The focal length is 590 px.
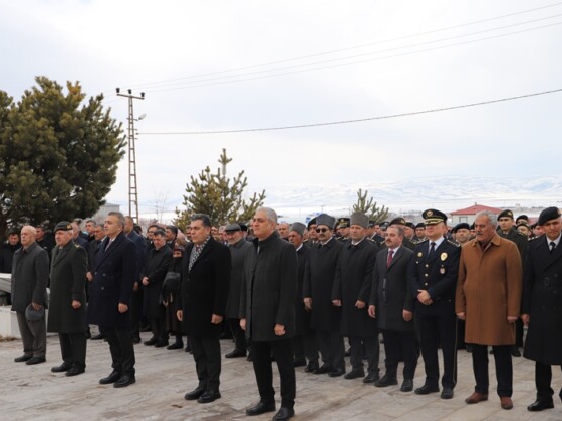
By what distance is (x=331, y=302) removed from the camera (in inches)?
289

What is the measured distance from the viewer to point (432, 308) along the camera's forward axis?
606cm

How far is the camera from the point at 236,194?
66.2ft

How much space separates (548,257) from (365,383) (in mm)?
2493

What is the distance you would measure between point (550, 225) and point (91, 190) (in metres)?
11.1

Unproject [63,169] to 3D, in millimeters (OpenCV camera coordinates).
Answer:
(-4965, -928, 13520)

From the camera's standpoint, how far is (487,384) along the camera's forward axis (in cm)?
580

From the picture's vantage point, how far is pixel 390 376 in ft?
21.5

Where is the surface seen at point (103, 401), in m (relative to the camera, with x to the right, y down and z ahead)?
(-1.84, 1.99, 6.15)

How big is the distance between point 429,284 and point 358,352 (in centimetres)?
152

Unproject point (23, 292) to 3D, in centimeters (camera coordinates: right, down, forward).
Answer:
(-361, 115, 830)

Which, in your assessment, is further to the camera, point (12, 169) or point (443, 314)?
point (12, 169)

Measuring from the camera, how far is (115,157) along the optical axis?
47.5ft

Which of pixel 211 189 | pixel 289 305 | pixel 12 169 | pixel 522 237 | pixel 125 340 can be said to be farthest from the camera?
pixel 211 189

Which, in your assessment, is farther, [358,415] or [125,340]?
[125,340]

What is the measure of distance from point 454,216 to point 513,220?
58.7 m

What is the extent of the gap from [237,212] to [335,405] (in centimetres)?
1481

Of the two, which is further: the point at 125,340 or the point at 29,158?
the point at 29,158

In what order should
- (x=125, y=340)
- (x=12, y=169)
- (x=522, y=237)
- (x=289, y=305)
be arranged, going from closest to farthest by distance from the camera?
(x=289, y=305)
(x=125, y=340)
(x=522, y=237)
(x=12, y=169)

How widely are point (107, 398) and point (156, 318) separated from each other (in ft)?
10.8

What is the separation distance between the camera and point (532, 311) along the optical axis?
18.0 feet

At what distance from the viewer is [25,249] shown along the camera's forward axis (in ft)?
27.5

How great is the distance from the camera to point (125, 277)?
7.05 m
